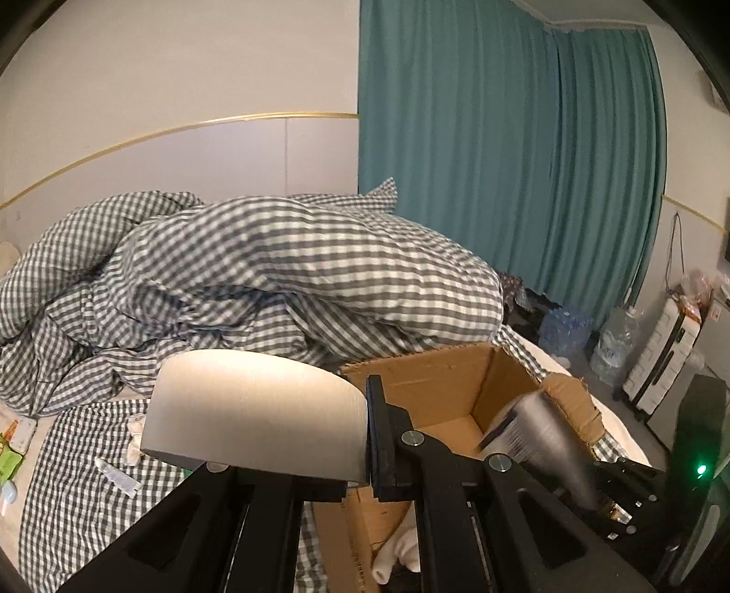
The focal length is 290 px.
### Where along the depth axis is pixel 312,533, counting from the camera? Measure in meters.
0.257 meters from the camera.

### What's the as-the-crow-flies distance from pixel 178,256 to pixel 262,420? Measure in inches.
15.8 inches or so.

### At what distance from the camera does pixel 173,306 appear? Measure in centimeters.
It's 39.7 centimeters away.

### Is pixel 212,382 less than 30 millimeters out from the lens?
no

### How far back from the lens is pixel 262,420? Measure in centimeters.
It's 6.3 centimeters away.

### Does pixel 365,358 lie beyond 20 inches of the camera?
no

